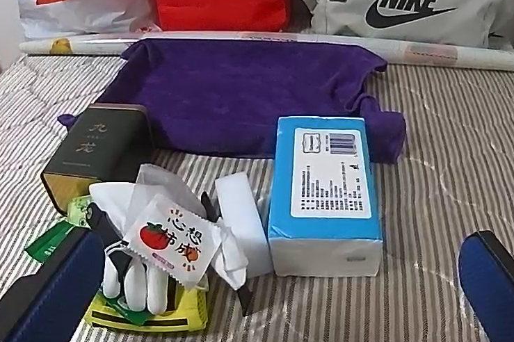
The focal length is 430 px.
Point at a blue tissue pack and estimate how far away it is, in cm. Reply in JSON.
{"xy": [325, 220], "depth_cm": 32.7}
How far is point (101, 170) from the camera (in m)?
0.369
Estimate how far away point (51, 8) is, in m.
0.647
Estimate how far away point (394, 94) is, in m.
0.580
